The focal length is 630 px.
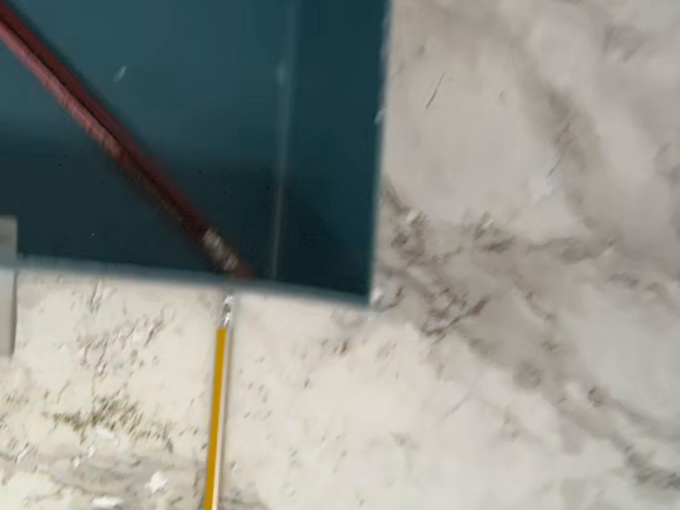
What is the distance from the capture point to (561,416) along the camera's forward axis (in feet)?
1.139

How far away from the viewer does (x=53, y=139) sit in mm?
177

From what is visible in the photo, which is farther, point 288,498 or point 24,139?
point 288,498

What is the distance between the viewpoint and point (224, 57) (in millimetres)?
201

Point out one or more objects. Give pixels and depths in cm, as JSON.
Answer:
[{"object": "marble", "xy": [566, 194], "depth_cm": 35.9}]

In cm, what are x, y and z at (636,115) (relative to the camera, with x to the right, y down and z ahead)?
(14.1, -6.6, 38.2)

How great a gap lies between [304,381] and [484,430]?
92mm

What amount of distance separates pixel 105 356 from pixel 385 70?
0.526 feet

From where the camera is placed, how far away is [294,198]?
20.0cm

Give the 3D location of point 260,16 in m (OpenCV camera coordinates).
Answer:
(-0.027, -0.072, 0.206)

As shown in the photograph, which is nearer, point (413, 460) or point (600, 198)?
point (413, 460)

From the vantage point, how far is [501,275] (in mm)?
339

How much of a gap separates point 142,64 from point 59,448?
14.9 centimetres

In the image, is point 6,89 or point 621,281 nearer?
point 6,89

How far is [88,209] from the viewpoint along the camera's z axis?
0.595ft

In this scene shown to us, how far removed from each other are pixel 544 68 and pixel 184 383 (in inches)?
9.14

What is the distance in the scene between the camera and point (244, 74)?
0.668ft

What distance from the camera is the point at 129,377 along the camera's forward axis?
254mm
